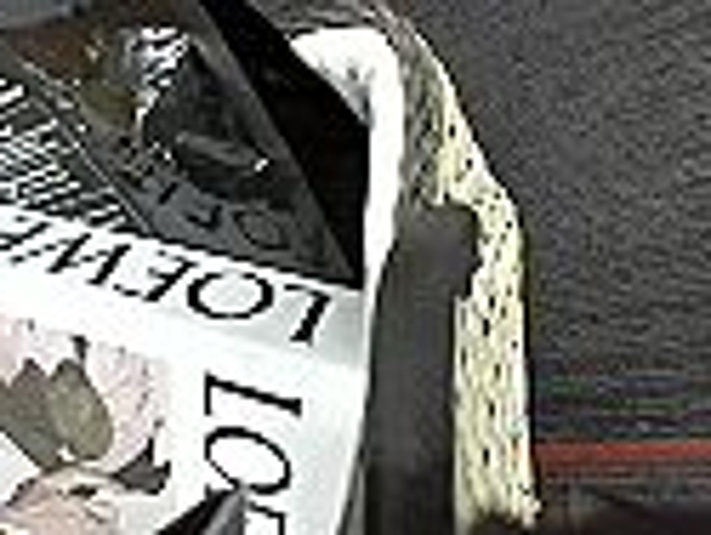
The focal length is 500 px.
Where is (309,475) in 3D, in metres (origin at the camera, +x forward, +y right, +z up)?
(0.153, -0.014, -0.065)

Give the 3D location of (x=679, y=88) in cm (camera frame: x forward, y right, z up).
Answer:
(27.7, 17.6, 9.7)

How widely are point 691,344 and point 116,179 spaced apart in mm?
264

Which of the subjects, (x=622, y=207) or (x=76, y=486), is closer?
(x=76, y=486)

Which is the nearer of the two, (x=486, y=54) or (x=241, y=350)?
(x=241, y=350)

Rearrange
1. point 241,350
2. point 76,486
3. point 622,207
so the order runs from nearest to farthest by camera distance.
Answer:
point 241,350 < point 76,486 < point 622,207

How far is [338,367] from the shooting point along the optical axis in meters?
0.136

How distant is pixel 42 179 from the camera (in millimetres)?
176

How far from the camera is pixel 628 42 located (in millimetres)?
295

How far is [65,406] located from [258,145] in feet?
0.394

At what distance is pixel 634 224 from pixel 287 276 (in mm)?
199

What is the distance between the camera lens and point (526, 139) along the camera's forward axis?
1.003ft

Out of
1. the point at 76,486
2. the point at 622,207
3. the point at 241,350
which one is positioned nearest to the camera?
the point at 241,350

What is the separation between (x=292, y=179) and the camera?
152 millimetres

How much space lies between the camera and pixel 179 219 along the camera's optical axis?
17.4 cm

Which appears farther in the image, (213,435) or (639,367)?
(639,367)

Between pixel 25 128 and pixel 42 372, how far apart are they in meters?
0.085

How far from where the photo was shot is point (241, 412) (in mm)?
150

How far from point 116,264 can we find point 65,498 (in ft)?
0.373

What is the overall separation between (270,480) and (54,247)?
0.359 feet

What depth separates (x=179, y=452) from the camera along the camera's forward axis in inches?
6.62

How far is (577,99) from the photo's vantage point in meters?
0.299

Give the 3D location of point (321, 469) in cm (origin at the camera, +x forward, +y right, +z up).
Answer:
(15.0, -1.0, -6.2)
